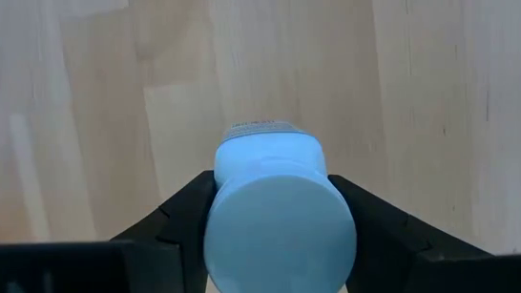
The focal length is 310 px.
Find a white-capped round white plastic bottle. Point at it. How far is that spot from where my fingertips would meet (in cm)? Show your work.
Where the fingertips would meet: pixel (277, 189), depth ~ 11.0 cm
White-capped round white plastic bottle: pixel (281, 234), depth ~ 7.7 cm
Forward = object depth - fingertip depth = 7.7 - 11.0 = -3.3 cm
Right of the fingertips ~ -0.2 cm
Down from the fingertips ~ 0.6 cm
Distance = sqrt(forward**2 + right**2 + down**2) = sqrt((-3.3)**2 + (-0.2)**2 + 0.6**2) = 3.4 cm
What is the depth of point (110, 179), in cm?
19.8
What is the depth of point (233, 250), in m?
0.08
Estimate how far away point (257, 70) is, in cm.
18.2
